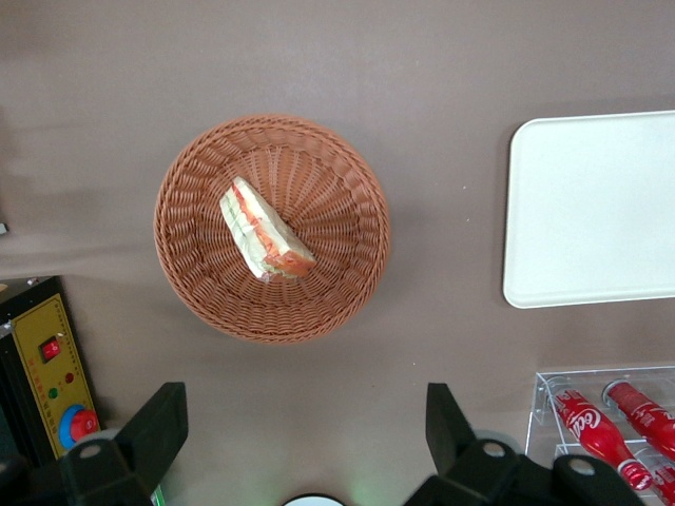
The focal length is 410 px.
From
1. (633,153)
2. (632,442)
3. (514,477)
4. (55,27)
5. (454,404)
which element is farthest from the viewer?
(632,442)

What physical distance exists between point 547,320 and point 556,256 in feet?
0.34

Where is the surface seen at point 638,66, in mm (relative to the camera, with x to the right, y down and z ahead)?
(378, -243, 517)

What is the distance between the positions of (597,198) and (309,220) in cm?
39.8

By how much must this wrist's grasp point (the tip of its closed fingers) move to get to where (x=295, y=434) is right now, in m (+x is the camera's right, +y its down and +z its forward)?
(-0.060, 0.233, 0.496)

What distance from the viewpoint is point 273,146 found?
0.52 meters

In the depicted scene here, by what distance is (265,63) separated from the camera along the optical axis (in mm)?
502

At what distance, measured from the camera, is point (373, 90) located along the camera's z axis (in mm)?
515

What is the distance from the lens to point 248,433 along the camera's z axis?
656mm

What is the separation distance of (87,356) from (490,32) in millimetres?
715

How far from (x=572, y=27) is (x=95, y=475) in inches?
24.76

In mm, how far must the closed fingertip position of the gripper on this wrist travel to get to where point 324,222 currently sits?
398

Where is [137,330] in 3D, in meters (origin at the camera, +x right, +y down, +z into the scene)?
(-0.298, 0.106, 0.598)

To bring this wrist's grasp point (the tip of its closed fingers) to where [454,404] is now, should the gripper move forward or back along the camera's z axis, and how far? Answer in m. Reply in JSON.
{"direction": "back", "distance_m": 0.032}

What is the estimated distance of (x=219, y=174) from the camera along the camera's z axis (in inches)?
20.77

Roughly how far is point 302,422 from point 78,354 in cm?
34.7

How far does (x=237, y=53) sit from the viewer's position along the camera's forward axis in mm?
498

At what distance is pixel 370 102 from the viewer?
0.52 m

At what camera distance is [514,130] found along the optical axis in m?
0.53

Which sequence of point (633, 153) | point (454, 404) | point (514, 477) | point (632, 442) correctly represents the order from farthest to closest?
1. point (632, 442)
2. point (633, 153)
3. point (454, 404)
4. point (514, 477)

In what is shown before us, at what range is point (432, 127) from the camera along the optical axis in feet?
1.74

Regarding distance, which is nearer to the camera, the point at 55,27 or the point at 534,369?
the point at 55,27

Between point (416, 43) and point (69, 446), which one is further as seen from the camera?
point (69, 446)

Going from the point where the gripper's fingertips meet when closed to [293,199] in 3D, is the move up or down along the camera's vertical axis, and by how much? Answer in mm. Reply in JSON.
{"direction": "up", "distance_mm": 129}

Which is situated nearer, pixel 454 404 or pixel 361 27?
pixel 454 404

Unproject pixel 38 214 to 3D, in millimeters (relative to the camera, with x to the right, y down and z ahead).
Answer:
(-405, -59, 545)

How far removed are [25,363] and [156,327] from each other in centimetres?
15.5
